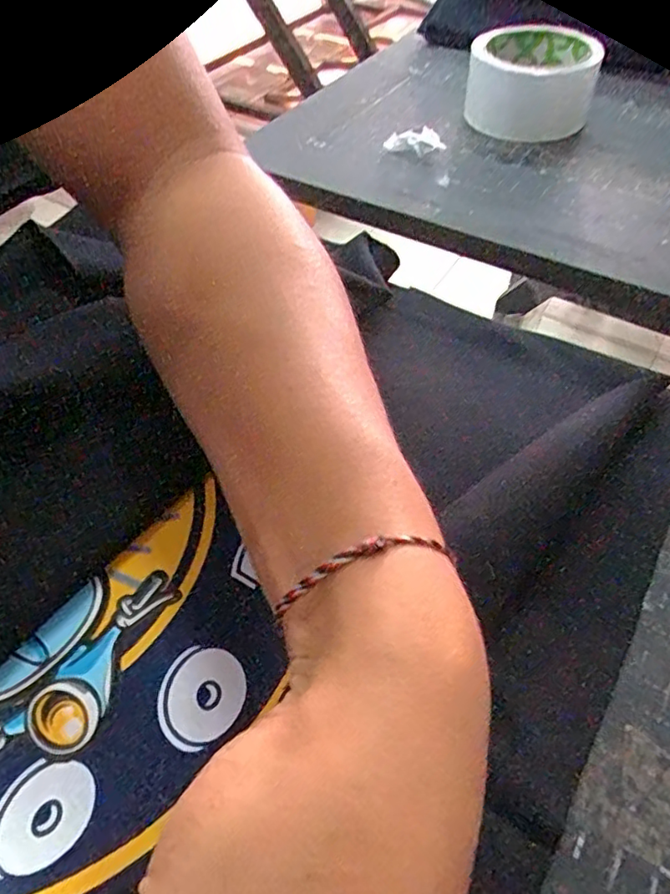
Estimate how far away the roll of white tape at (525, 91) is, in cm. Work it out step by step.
Endpoints: (466, 84), (596, 84)
Actual span ~ 10.0 cm
Span in pixels = 596 - 466 = 130 px
Focal length ~ 580 px
Depth = focal length * actual span / span in pixels = 580 * 10.0 / 130 = 44.6 cm
